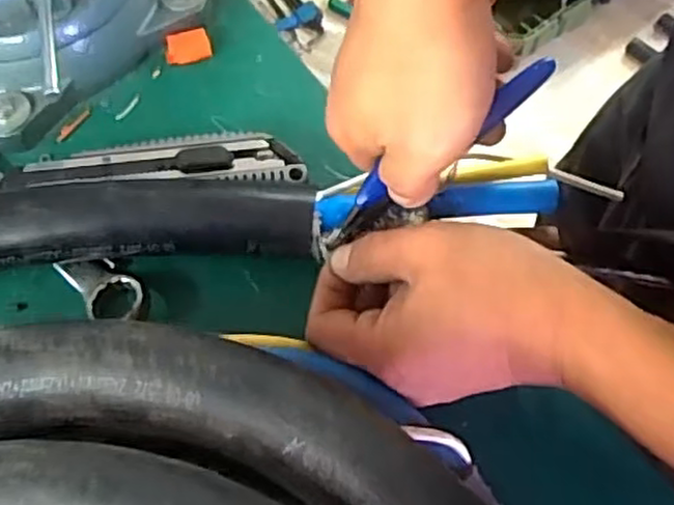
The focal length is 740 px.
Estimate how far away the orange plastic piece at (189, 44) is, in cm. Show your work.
Edges: (165, 46), (212, 46)
Actual size: about 2.9 cm
Apparent size = 212 - 165 = 47 px
Depth = focal length * actual size / apparent size = 740 * 2.9 / 47 = 45.7 cm
